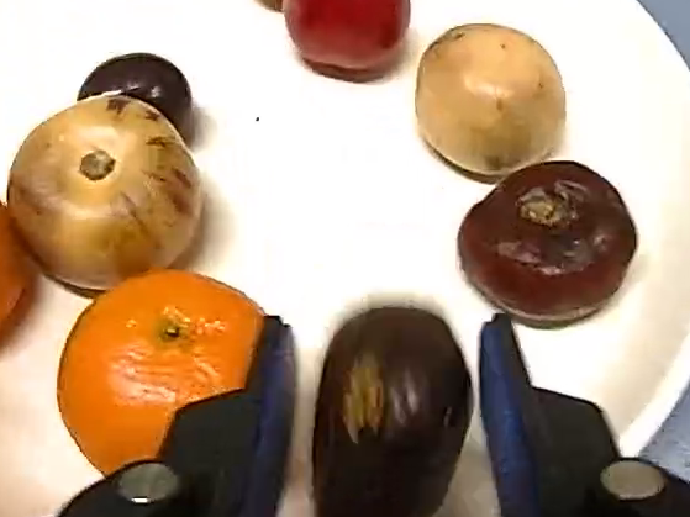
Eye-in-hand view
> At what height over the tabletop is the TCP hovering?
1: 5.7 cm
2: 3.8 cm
2
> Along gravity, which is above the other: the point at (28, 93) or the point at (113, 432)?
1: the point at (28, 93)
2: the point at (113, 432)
2
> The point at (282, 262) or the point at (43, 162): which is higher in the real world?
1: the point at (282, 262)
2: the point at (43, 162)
2
